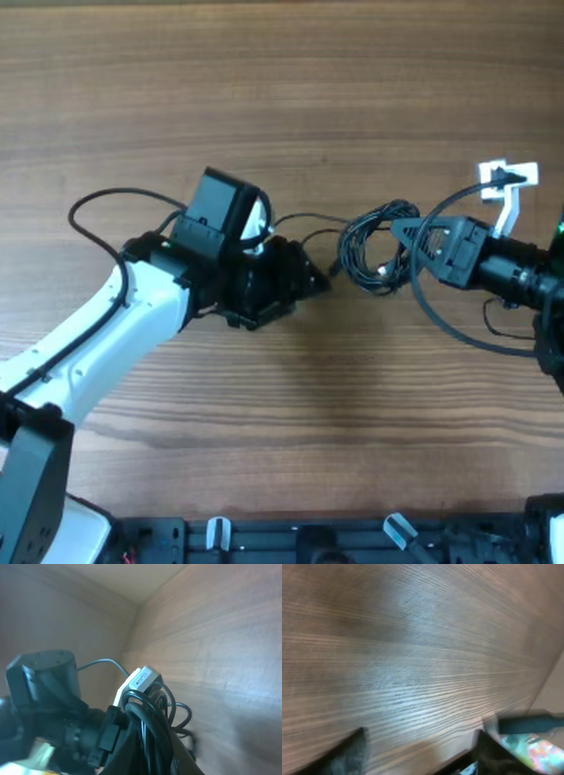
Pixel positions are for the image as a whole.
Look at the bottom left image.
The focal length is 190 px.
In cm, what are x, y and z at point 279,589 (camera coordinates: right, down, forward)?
(21.2, -12.2, 27.5)

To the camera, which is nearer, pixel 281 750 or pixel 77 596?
pixel 281 750

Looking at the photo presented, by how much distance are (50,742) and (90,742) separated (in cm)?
5.7

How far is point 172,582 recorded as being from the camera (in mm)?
679

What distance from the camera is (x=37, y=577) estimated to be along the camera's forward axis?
0.87 m

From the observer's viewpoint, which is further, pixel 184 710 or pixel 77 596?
pixel 77 596

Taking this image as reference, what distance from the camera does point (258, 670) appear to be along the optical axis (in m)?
0.27

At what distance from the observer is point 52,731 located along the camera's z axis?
0.23m

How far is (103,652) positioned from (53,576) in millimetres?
406

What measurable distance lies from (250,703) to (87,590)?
891 mm

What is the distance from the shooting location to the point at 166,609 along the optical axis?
2.139 ft

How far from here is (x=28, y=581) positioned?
859mm

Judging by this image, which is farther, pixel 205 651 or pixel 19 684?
pixel 205 651

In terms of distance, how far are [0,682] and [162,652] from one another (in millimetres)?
721

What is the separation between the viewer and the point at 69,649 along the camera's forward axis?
92.0 cm

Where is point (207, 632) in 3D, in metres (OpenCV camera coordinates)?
(0.145, -0.080, 0.403)

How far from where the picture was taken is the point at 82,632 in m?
0.93

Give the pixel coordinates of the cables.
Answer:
(147, 713)
